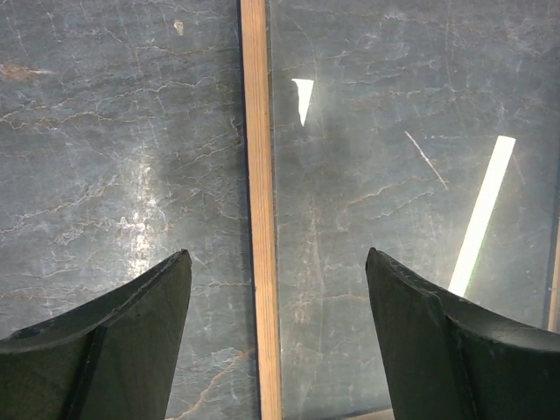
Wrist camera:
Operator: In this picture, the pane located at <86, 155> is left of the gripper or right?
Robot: left
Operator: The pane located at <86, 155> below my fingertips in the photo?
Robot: no
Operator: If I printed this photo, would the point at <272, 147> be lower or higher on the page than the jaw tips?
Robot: higher
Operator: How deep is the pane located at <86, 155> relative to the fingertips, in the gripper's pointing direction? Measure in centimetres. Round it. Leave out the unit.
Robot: 12
